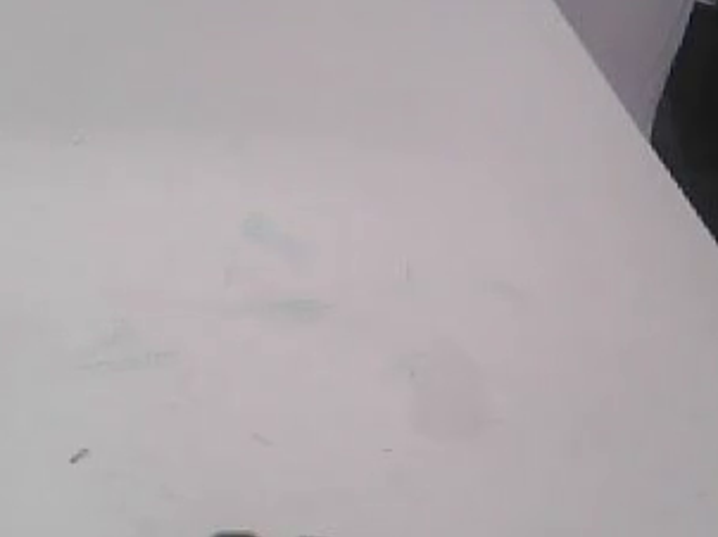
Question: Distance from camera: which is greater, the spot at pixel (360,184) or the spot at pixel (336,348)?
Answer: The spot at pixel (360,184)

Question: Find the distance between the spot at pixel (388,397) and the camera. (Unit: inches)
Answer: 13.2in

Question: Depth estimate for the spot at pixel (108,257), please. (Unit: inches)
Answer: 14.6in

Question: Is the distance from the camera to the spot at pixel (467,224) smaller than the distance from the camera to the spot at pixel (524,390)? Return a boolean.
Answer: False

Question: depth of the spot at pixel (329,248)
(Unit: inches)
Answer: 15.6in

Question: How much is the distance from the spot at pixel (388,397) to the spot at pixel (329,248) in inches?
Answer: 3.0in

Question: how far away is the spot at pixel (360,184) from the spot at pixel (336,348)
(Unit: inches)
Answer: 4.1in

